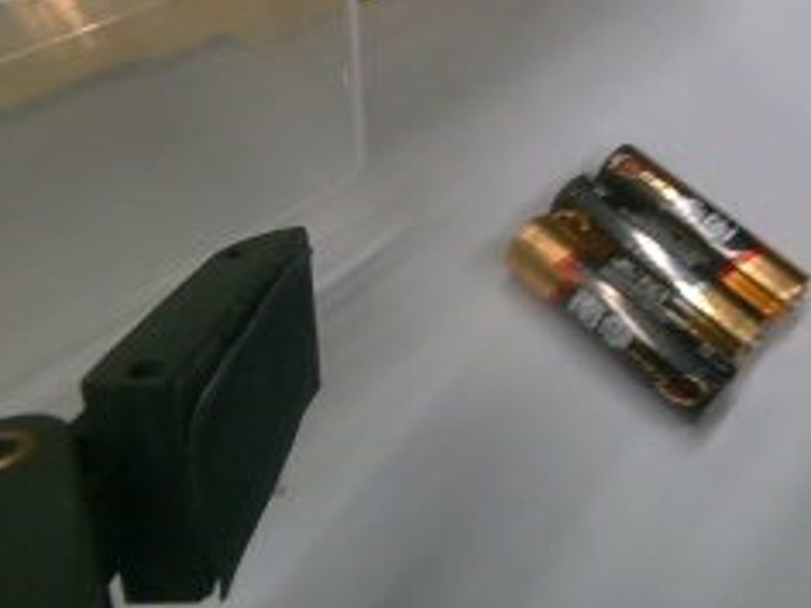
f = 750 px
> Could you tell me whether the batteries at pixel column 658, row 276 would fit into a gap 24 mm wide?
No
